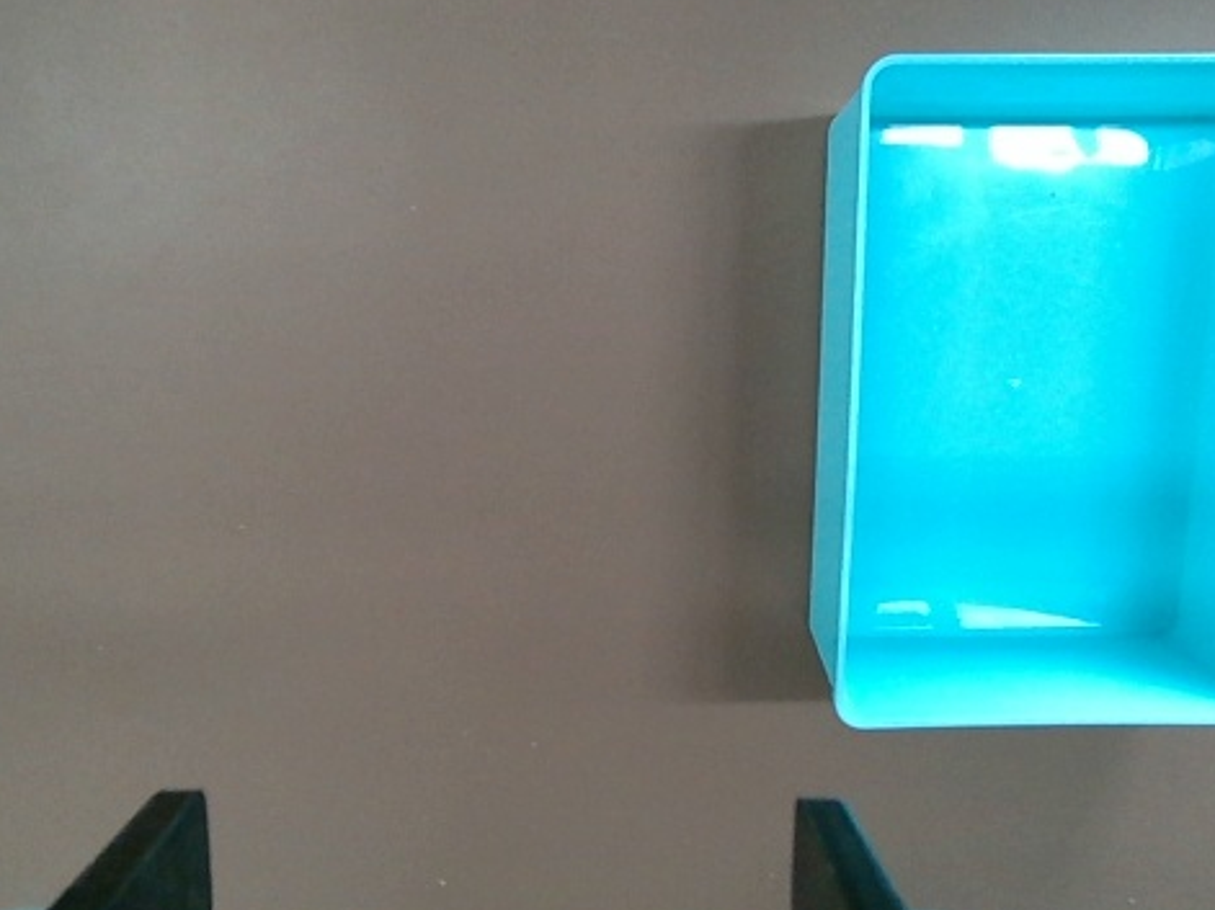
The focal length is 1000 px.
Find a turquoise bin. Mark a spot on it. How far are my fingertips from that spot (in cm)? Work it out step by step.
Where the fingertips would meet: pixel (510, 820), depth ~ 16.4 cm
Turquoise bin: pixel (1100, 259), depth ~ 55.3 cm
Forward = object depth - fingertip depth = 55.3 - 16.4 = 38.9 cm
Right of the fingertips ~ 30.3 cm
Down from the fingertips ~ -17.1 cm
Total distance = sqrt(forward**2 + right**2 + down**2) = sqrt(38.9**2 + 30.3**2 + (-17.1)**2) = 52.2 cm
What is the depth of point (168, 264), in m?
0.557
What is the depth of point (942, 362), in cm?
56.4
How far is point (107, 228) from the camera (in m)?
0.554
